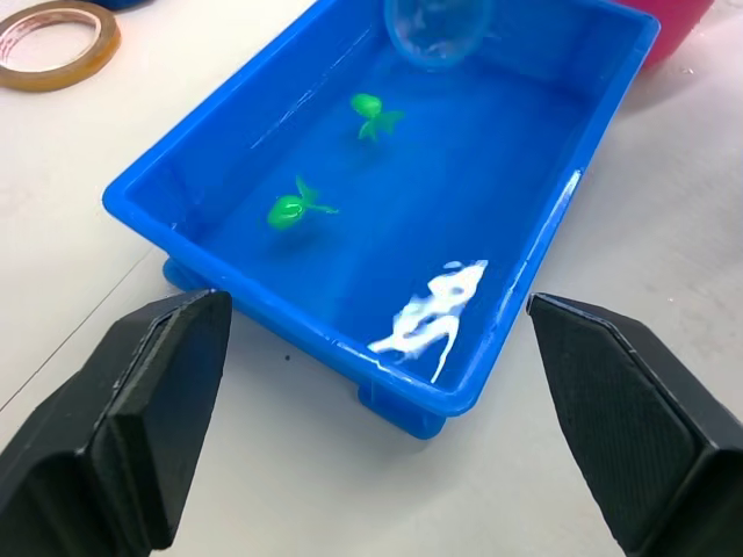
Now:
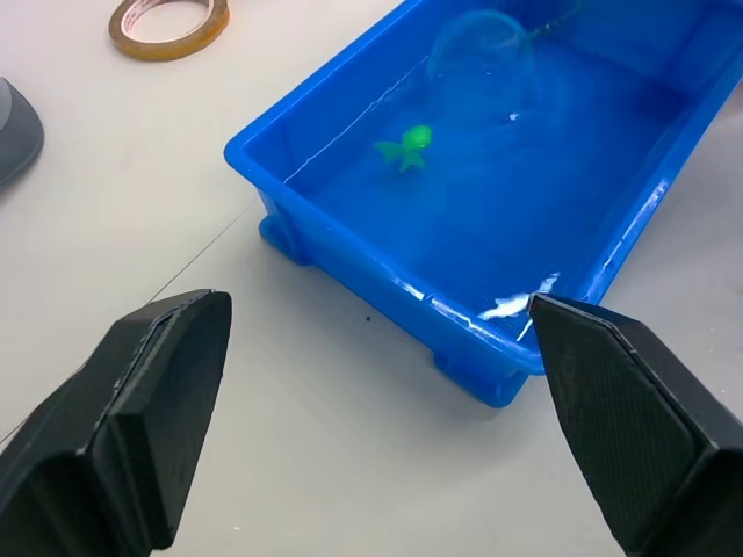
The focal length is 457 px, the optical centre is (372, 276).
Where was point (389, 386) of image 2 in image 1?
[315, 428]
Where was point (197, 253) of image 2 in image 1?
[97, 303]
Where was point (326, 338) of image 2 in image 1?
[245, 383]
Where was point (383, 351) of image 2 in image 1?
[306, 390]
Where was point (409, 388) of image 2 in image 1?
[336, 427]
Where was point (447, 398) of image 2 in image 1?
[376, 433]
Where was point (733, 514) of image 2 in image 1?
on the gripper
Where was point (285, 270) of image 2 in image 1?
hidden
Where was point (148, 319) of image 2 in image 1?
on the gripper
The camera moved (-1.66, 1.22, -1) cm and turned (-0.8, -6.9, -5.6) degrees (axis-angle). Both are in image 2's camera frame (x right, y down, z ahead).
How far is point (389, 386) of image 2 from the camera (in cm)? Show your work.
Match in image 1: (315, 428)
Lens distortion: small
Corrected for the turn = (315, 428) rotated by (0.8, 6.9, 5.6) degrees = (356, 416)
Parallax in x = 356 - 389 = -33 px
Pixels from centre = 356 - 372 = -16 px
Depth = (focal length × move right - pixels from centre × move ahead) / parallax = (457 × (-1.66) - (-16) × (-1)) / (-33) = (-758.62 - 16) / (-33) = -774.62 / (-33) = 23.5 cm
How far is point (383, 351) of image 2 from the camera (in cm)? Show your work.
Match in image 1: (306, 390)
Lens distortion: small
Corrected for the turn = (306, 390) rotated by (0.8, 6.9, 5.6) degrees = (351, 378)
Parallax in x = 351 - 383 = -32 px
Pixels from centre = 351 - 372 = -21 px
Depth = (focal length × move right - pixels from centre × move ahead) / parallax = (457 × (-1.66) - (-21) × (-1)) / (-32) = (-758.62 - 21) / (-32) = -779.62 / (-32) = 24.4 cm
